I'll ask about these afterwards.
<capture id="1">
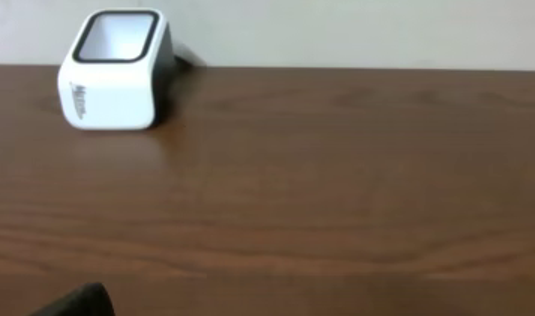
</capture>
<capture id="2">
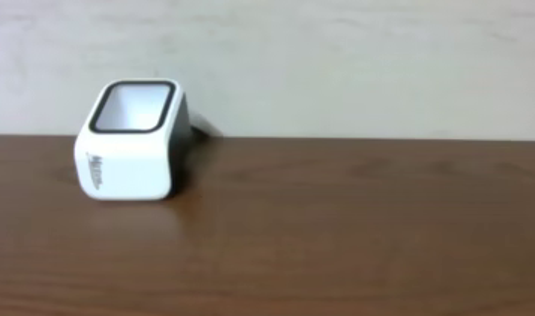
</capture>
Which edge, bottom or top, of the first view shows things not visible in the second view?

bottom

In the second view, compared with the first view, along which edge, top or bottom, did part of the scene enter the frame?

top

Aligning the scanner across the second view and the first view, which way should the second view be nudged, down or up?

up

